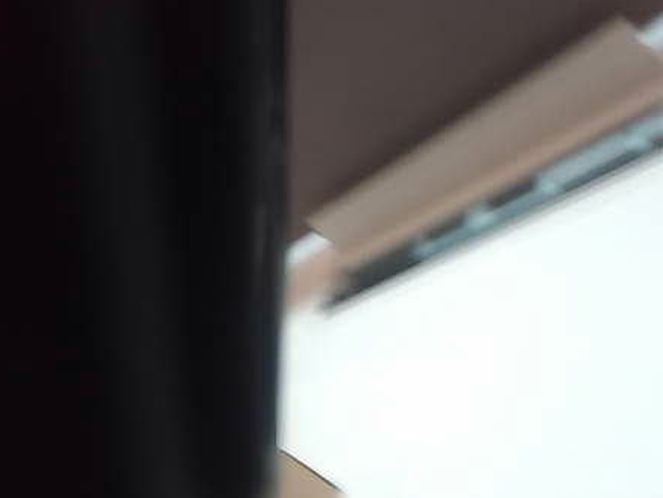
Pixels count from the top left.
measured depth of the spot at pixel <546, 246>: 0.517 meters
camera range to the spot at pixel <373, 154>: 0.702 meters
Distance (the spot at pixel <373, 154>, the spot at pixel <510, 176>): 0.143 meters
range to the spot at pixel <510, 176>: 0.627 meters
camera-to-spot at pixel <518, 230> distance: 0.563 meters
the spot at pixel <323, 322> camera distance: 0.724 meters
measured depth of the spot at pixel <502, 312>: 0.503 meters
